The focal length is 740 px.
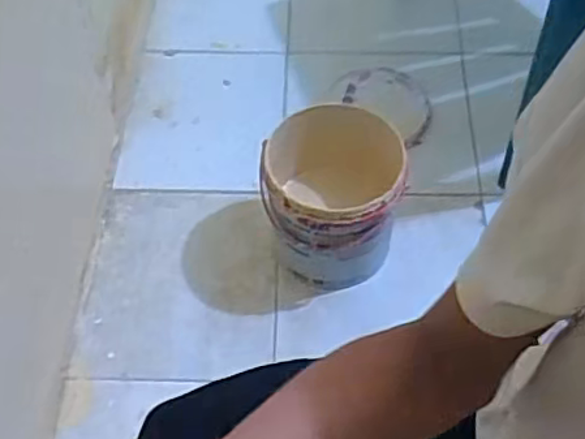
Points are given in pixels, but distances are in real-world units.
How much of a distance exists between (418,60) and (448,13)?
0.459 feet

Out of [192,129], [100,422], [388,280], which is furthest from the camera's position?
[192,129]

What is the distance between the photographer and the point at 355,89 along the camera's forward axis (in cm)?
119.8

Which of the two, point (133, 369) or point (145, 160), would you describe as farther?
point (145, 160)

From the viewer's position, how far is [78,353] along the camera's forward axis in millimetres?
956

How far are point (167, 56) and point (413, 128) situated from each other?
16.57 inches

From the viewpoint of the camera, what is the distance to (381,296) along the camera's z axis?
3.304ft

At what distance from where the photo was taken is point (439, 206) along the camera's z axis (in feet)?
3.54

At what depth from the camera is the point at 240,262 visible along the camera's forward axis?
3.409ft

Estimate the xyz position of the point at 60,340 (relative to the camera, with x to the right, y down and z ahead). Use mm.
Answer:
(-370, 193, 1165)

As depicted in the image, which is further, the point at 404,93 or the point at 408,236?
the point at 404,93

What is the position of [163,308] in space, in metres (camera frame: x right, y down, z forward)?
(-0.173, 0.119, 0.984)

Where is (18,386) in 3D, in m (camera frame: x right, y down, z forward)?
(-0.403, 0.246, 1.073)

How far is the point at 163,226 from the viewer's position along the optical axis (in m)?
1.06

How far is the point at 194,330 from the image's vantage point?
964 mm

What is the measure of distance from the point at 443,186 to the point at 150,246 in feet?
1.43

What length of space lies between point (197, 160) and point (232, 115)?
122 millimetres

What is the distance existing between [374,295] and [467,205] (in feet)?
0.66

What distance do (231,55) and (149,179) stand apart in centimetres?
29.0

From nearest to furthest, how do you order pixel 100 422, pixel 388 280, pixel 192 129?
pixel 100 422, pixel 388 280, pixel 192 129

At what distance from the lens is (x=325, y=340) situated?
980 millimetres

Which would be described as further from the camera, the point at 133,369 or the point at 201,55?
the point at 201,55

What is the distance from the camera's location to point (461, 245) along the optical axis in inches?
40.59
